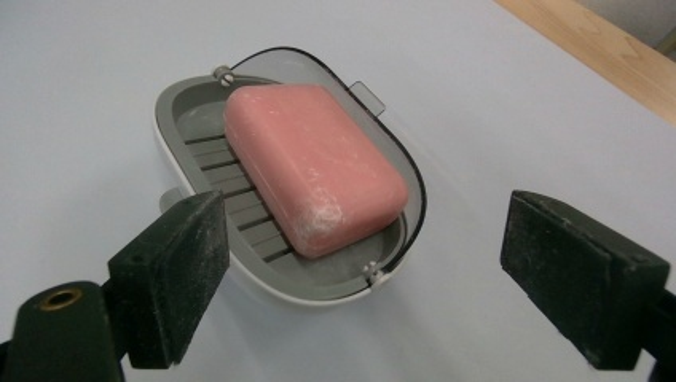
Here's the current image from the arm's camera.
Depth estimate for the spot at pixel column 573, row 228, please. No need to be exact. Reply in plain English.
The camera is 7cm from the spot at pixel column 573, row 228.
How far does the spot at pixel column 70, row 360 sit from the spot at pixel column 541, row 344? No need to be exact. Reply in plain English.
Around 18cm.
Distance of the spot at pixel column 70, row 360 from the lens? No need to be exact. Reply in plain English.
It's roughly 5cm from the lens.
Need to know how much deeper the spot at pixel column 541, row 344 is than the spot at pixel column 560, row 229. No need to be exact. Reply in plain English.
It's 8cm farther away.
10cm: is the spot at pixel column 506, row 48 farther than that from the camera? (Y/N)
Y
Am I right that the spot at pixel column 302, row 177 is closer to the camera than the spot at pixel column 603, row 331, or not? (Y/N)
N
Distance, the spot at pixel column 506, row 48 to the spot at pixel column 302, row 177? No need to be exact. Reply in plain English.
21cm or so.
